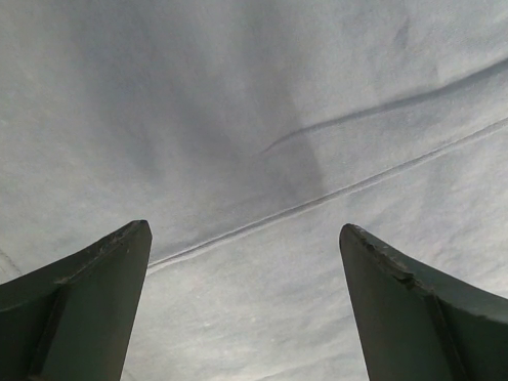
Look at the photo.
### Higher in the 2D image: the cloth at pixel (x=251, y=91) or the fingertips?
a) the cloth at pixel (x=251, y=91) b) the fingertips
a)

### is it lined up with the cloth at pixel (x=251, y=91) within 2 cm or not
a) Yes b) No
b)

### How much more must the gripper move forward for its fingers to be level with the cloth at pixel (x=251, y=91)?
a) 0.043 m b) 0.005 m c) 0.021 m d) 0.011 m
a)

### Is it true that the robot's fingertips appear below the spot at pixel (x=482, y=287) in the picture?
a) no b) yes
a)

